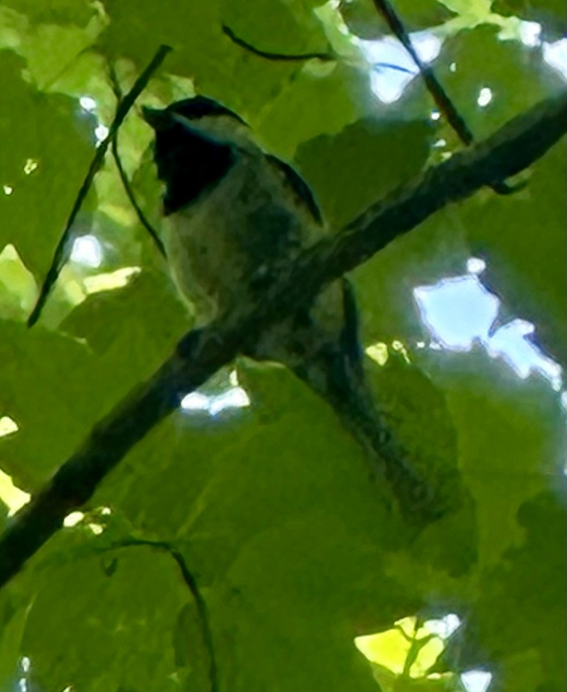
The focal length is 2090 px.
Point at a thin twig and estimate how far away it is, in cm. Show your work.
Position in the image: (88, 180)
Endpoints: (27, 326), (162, 45)
Apparent span = √((162 - 27)² + (326 - 45)²) = 312 px
Actual span ≈ 7.5 cm
Depth = focal length · actual span / apparent span = 2090 · 7.5 / 312 = 50.2 cm
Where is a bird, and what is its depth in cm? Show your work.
Position in the image: (249, 250)
Endpoints: (166, 108), (422, 513)
Apparent span = √((422 - 166)² + (513 - 108)²) = 479 px
Actual span ≈ 11.9 cm
Depth = focal length · actual span / apparent span = 2090 · 11.9 / 479 = 51.9 cm
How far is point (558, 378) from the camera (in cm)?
48.3
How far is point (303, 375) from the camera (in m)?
0.499
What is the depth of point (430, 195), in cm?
47.4
